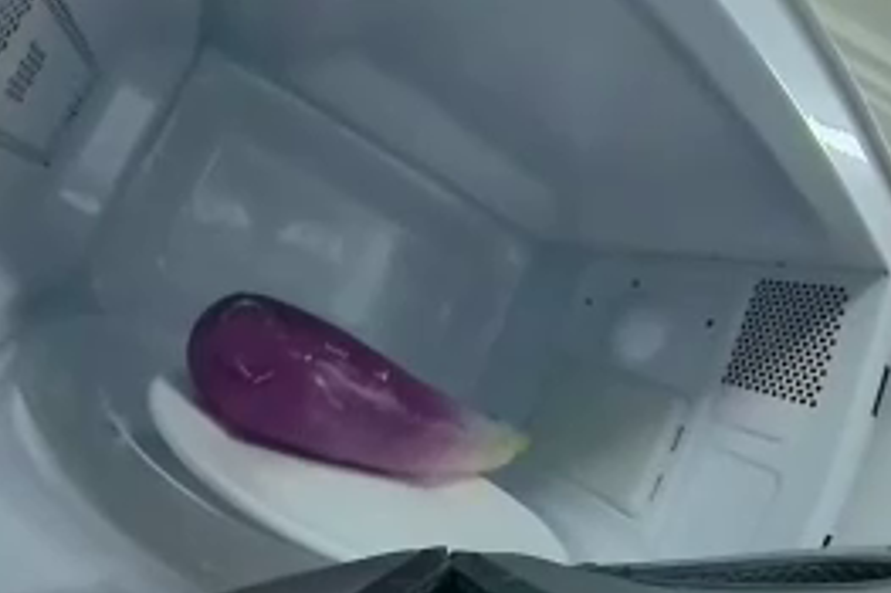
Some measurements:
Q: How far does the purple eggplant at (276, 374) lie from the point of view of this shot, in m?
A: The distance from the camera to the purple eggplant at (276, 374) is 0.148 metres.
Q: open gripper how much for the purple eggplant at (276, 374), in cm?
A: To grasp the purple eggplant at (276, 374), the gripper must open about 4.0 centimetres.
